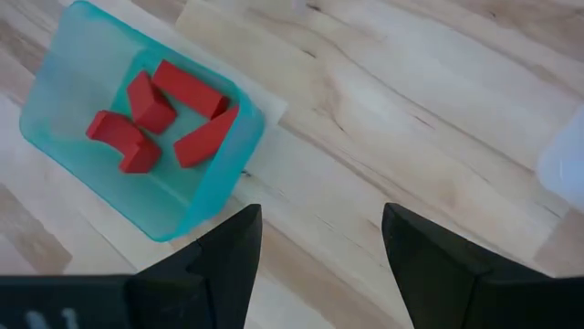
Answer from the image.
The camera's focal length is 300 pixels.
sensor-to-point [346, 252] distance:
23.9 cm
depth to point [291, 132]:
25.5 cm
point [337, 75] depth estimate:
24.7 cm
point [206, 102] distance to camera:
25.9 cm
